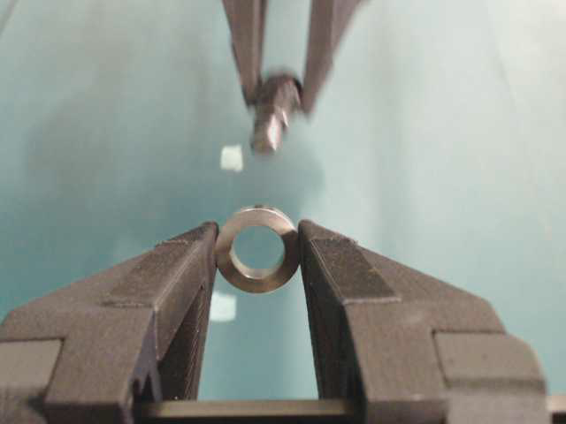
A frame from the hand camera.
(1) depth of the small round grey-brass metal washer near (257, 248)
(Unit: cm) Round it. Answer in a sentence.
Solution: The distance between the lens and the small round grey-brass metal washer near (257, 248) is 27cm.
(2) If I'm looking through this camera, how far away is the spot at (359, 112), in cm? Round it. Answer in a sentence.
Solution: Measured from the camera, the spot at (359, 112) is 34cm away.
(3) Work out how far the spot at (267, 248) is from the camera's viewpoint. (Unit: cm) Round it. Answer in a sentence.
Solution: The spot at (267, 248) appears at a camera distance of 27cm.
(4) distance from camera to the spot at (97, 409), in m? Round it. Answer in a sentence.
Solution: The spot at (97, 409) lies at roughly 0.07m from the camera.
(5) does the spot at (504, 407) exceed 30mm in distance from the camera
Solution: yes
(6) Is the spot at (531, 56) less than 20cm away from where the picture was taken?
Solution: no
